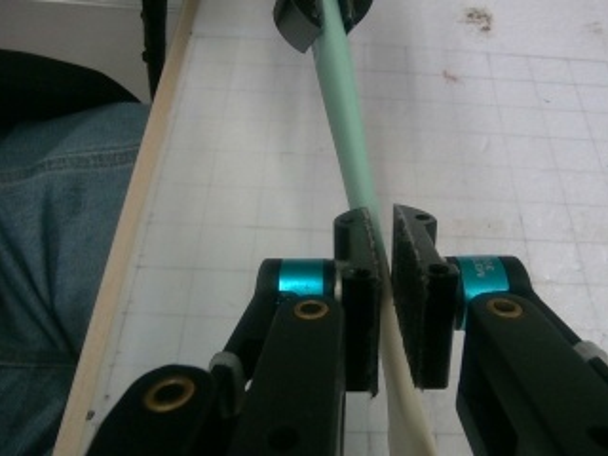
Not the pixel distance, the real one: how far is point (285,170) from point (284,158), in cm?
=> 0.7
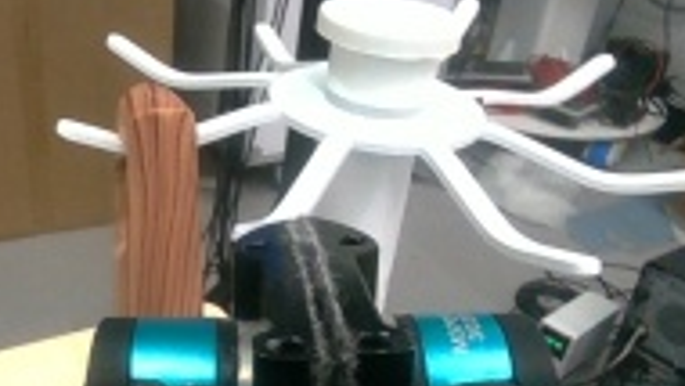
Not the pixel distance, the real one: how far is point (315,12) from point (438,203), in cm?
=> 117.7
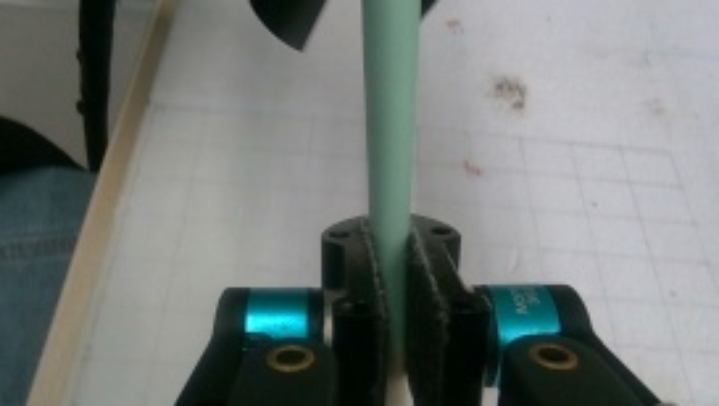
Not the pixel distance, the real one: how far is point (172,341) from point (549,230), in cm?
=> 15.5
